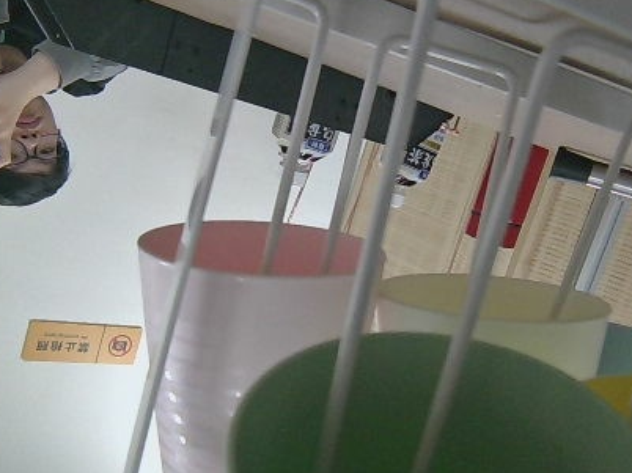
1. is pixel (167, 271) nearer to camera compared to pixel (195, 46)
Answer yes or no.
yes
2. is pixel (238, 387) nearer to camera compared to pixel (158, 365)
Answer yes or no.
no
3. is pixel (279, 447) nearer to camera compared to pixel (422, 21)
Answer yes or no.
no
4. What's the camera depth reading for pixel (497, 21)? Tell me briefly.
Approximately 7.9 inches.
